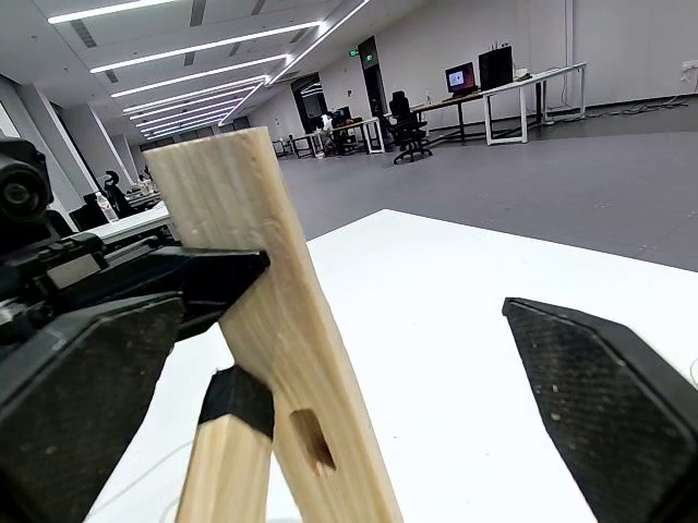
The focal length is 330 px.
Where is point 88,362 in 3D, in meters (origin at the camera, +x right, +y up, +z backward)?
(-0.048, -0.015, -0.061)

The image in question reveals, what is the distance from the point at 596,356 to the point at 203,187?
0.108 metres

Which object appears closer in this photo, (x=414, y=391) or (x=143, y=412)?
(x=143, y=412)

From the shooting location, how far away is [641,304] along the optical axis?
31.8cm

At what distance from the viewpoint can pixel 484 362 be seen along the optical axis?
308mm

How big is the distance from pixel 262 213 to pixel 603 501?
10.5 cm

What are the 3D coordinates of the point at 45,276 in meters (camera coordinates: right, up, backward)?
(-0.109, 0.002, -0.119)

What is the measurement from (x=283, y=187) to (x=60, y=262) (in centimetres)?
9.5

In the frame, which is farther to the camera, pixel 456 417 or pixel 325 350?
pixel 456 417

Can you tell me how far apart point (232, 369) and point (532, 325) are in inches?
3.80

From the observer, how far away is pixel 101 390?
0.213 feet

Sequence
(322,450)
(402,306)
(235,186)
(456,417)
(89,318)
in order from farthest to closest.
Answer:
(402,306)
(456,417)
(322,450)
(235,186)
(89,318)

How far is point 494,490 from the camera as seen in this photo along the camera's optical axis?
0.210 meters

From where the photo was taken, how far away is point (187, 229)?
0.351 ft

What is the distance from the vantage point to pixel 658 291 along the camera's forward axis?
1.075 ft

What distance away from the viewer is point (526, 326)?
8.5 centimetres

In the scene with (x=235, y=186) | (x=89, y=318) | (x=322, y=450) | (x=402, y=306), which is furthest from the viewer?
(x=402, y=306)

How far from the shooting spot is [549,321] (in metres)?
0.076

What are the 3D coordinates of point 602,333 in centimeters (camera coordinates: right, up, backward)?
(4.9, -1.0, -6.3)

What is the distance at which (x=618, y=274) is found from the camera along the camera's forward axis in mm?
369

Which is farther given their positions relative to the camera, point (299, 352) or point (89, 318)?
point (299, 352)

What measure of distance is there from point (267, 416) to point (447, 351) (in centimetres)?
25.6

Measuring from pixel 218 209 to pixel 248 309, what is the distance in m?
0.034
